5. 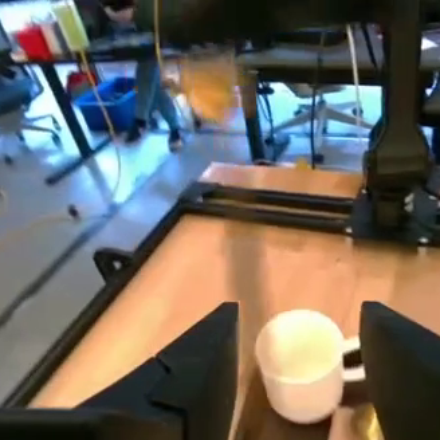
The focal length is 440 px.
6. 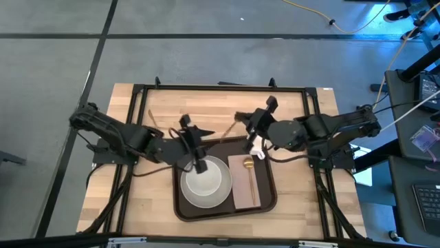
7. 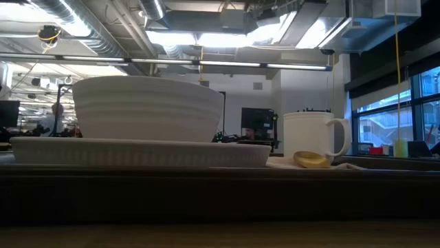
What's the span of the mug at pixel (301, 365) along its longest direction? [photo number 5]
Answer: 116 millimetres.
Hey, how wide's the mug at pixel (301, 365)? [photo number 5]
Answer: 81 millimetres.
